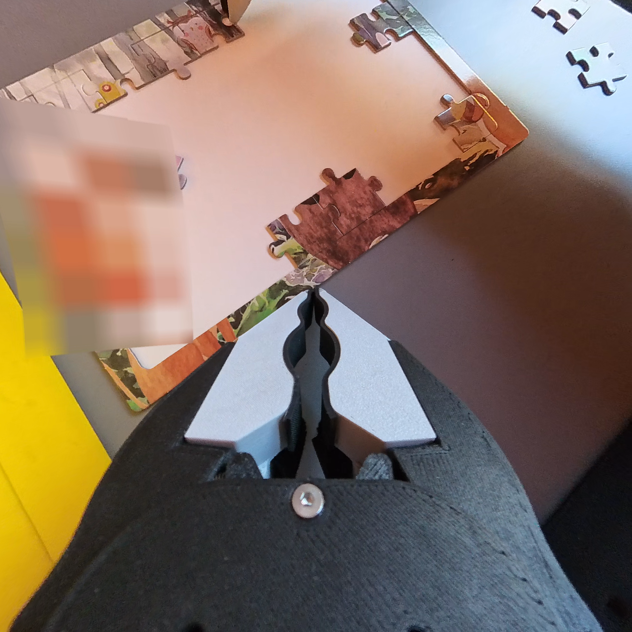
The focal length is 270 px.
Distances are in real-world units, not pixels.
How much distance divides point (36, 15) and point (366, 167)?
0.240 metres

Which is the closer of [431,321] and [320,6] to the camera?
[431,321]

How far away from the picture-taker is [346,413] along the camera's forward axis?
0.231 feet

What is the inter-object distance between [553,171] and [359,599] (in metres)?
0.249

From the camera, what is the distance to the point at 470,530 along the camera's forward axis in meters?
0.046

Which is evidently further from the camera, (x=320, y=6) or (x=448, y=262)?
(x=320, y=6)

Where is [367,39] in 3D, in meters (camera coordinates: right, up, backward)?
(0.036, 0.194, -0.186)

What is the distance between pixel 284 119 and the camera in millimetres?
173

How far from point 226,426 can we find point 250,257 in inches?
4.34

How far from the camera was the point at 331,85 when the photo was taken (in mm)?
179

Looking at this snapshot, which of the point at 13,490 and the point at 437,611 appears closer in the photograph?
the point at 437,611

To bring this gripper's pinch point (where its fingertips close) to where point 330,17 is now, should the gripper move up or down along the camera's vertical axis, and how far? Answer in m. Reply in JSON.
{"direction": "up", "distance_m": 0.197}

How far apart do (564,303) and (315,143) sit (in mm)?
185

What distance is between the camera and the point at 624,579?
0.395 feet

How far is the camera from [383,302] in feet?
0.515

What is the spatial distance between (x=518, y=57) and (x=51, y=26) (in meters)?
0.321

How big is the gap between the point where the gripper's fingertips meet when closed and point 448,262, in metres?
0.085

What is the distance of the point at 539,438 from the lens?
148 millimetres

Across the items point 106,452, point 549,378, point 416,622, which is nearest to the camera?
point 416,622

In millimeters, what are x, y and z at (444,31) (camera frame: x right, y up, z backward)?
(93, 206, -192)

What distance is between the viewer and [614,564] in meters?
0.122

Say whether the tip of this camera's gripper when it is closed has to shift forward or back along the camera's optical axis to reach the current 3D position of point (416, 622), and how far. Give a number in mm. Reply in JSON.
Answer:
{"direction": "back", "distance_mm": 115}

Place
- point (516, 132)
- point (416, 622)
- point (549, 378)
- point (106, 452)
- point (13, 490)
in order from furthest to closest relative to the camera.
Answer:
point (516, 132), point (549, 378), point (106, 452), point (13, 490), point (416, 622)

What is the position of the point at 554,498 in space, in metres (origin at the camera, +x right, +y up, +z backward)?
(0.129, -0.099, -0.143)

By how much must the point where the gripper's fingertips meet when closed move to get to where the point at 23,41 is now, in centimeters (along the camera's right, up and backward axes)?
(-18.9, 16.3, -1.9)

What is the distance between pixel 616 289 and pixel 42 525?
30.3 centimetres

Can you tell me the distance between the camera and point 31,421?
0.108m
